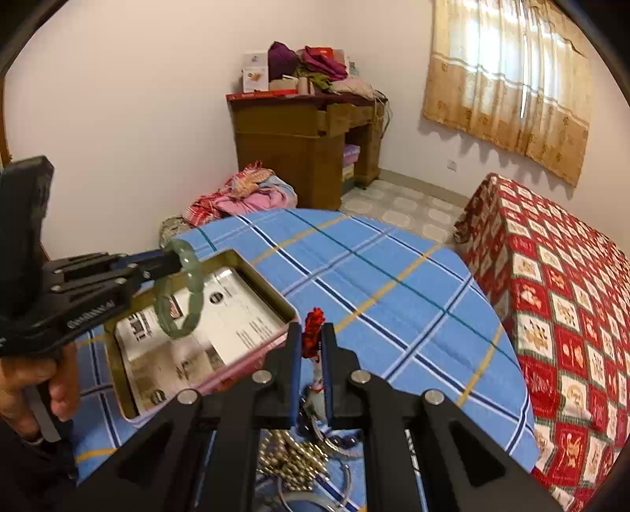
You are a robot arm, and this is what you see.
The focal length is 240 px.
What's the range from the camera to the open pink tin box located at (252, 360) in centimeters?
19.9
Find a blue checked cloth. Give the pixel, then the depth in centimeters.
(394, 276), 31.9 cm
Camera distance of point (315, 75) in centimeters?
112.4
